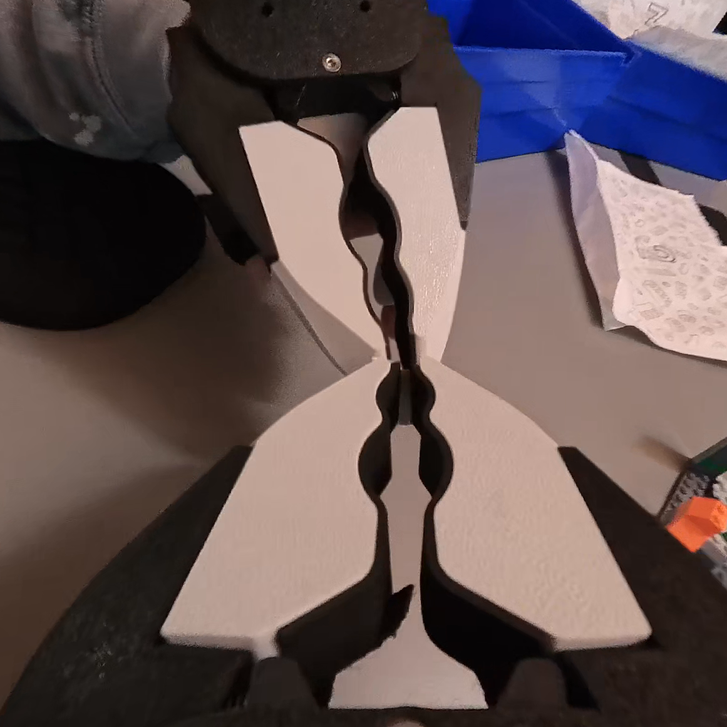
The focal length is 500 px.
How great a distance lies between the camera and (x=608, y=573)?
67 millimetres

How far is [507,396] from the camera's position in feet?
0.981

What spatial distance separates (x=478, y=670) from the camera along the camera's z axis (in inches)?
2.75

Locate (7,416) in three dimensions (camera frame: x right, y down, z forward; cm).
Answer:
(-14.0, 2.3, 21.4)

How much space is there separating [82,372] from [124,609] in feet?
0.633

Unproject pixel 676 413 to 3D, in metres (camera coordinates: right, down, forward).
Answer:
(0.223, 0.037, 0.336)

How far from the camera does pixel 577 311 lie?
375mm

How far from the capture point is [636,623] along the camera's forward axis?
6.0cm

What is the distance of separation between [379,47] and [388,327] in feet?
0.303

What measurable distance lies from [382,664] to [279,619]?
15.4 cm

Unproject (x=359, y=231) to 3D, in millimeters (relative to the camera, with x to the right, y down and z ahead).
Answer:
(0, -56, 223)

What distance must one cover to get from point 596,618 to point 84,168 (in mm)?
312

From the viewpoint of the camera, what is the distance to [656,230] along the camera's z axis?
0.490 m

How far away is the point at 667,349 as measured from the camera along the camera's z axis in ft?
1.247

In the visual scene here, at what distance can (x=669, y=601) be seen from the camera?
6.2 centimetres

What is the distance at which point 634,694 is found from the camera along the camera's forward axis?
2.07 inches
